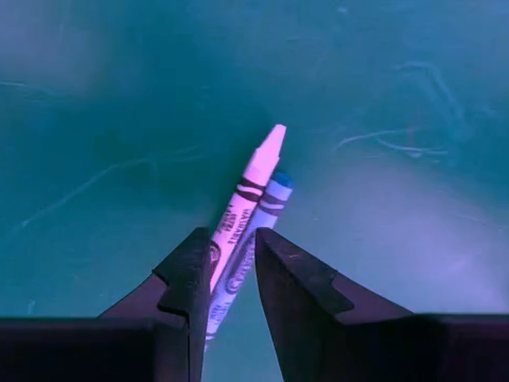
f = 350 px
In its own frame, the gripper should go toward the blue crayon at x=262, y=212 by 0.8 centimetres to the right and 0.5 centimetres up.
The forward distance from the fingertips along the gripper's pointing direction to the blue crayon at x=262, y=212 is 1.5 centimetres.
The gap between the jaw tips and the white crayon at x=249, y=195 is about 1.9 centimetres.
